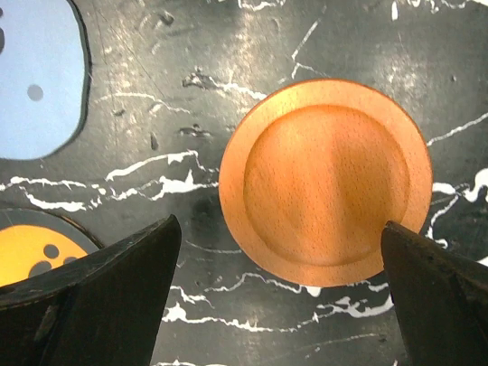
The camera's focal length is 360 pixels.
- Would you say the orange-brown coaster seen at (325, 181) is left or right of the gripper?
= right
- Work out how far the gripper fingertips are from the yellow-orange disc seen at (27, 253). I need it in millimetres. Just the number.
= 124
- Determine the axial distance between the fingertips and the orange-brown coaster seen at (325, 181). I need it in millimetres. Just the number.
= 12
